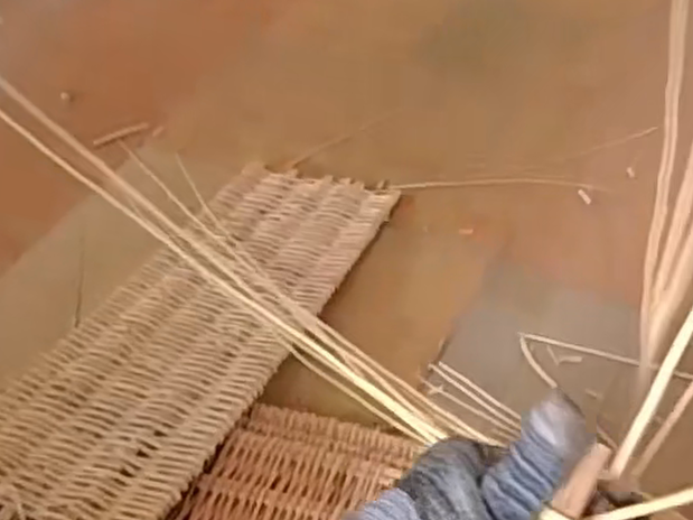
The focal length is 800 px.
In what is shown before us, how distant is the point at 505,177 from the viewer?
1073 millimetres

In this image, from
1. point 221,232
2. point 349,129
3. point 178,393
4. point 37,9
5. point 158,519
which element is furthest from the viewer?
point 37,9

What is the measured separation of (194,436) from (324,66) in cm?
70.2

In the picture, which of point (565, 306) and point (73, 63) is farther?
point (73, 63)

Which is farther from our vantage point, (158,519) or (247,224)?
(247,224)

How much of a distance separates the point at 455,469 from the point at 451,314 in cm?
62.5

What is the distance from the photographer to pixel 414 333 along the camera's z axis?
3.012 ft

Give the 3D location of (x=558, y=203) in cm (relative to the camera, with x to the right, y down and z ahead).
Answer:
(27.5, -7.3, 101.1)

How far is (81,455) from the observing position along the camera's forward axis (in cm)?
80.0

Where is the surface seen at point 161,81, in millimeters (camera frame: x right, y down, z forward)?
(-290, -287, 1319)

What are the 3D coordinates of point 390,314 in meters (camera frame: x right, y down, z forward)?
(0.052, 0.063, 0.933)

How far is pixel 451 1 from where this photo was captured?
4.388 ft

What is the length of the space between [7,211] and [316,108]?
19.54 inches

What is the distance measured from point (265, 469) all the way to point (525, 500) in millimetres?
520

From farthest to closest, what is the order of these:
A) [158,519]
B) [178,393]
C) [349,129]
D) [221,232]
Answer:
[349,129] → [221,232] → [178,393] → [158,519]

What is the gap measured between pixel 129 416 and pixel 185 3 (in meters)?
0.857

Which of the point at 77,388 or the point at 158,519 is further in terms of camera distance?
the point at 77,388

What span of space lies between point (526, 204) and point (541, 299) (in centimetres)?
15.7

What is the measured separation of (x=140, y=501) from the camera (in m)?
0.750

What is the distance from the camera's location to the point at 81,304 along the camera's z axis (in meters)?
1.081

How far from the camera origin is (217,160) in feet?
3.883

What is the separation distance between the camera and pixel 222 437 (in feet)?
2.623

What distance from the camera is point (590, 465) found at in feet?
1.004
